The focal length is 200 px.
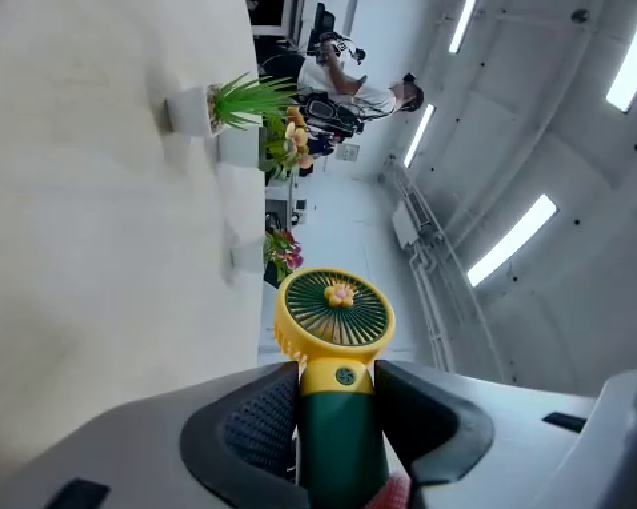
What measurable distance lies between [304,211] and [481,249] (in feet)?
10.796

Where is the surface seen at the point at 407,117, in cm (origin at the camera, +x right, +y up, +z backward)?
(212.5, 342.1, -420.9)

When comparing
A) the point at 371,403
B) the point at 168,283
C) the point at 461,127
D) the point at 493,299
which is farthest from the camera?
the point at 461,127

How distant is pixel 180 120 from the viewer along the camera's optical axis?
163 millimetres

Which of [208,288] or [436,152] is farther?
[436,152]

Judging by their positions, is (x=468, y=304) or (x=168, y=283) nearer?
(x=168, y=283)

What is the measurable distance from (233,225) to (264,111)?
0.287m

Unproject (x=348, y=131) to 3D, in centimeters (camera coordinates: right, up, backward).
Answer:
(18.5, 80.8, -120.1)

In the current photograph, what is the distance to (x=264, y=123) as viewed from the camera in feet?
0.971

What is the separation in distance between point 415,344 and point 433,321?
51.8 cm

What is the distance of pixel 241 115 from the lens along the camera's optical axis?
0.188 m

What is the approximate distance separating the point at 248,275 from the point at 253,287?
3.78 inches

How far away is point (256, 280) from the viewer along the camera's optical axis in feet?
2.318

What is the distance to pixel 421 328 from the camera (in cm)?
311.0

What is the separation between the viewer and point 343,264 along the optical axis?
3.653m

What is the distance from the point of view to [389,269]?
3.770 metres

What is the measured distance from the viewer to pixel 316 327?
10.1 cm

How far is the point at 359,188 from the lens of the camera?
17.647ft

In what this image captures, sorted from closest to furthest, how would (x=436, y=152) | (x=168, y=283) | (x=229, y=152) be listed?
(x=168, y=283) → (x=229, y=152) → (x=436, y=152)

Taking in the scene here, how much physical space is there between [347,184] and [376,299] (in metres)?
5.682

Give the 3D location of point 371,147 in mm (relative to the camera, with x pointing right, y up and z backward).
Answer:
(1357, 2870, -4922)

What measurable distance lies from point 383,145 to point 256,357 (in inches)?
223.35

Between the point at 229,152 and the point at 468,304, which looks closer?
the point at 229,152
